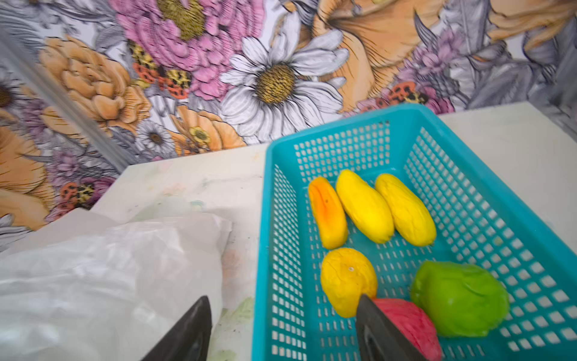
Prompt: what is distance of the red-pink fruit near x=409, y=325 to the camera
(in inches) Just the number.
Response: 8.1

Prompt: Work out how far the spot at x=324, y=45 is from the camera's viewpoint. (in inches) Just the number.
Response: 16.2

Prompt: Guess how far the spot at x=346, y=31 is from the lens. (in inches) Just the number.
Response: 15.4

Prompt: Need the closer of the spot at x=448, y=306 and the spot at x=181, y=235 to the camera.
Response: spot at x=448, y=306

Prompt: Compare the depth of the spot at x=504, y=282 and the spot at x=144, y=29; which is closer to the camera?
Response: spot at x=504, y=282

